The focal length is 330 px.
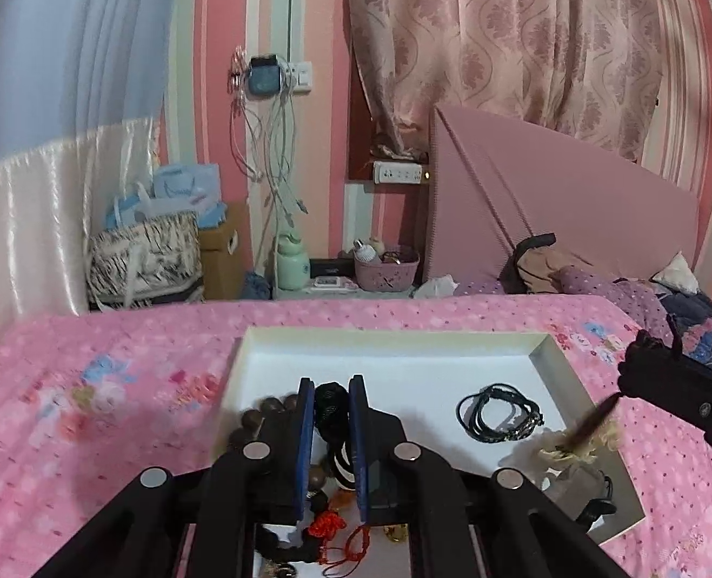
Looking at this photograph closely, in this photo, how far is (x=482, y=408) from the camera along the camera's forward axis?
0.918 ft

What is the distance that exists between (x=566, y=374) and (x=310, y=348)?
0.881 ft

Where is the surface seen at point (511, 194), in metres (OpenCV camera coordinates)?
(0.486, -0.295, 0.932)

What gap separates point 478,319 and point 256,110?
79.5 cm

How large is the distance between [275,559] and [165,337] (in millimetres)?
258

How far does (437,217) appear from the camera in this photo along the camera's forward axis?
0.911 meters

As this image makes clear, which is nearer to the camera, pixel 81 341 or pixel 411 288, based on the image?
pixel 81 341

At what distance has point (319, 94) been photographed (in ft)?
2.667

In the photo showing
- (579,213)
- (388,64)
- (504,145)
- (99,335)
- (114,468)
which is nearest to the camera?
(114,468)

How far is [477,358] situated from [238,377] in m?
0.241

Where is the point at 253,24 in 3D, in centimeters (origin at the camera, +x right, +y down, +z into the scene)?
(-25.9, -73.3, 66.8)

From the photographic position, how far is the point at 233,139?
0.836m

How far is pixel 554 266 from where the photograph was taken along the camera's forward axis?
0.924 metres

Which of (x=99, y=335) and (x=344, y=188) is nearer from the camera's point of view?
(x=99, y=335)

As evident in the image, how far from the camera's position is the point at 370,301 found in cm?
40.2

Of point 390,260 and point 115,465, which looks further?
point 390,260

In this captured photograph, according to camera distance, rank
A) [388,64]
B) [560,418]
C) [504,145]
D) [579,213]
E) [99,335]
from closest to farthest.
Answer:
[560,418] < [99,335] < [388,64] < [504,145] < [579,213]

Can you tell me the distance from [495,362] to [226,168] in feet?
2.840

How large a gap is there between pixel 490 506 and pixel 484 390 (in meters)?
0.253

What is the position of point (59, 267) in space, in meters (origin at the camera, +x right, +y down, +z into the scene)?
(-0.450, -0.041, 0.362)

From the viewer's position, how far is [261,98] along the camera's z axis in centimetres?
79.0

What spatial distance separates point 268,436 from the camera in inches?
3.41

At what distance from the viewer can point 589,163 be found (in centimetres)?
96.7
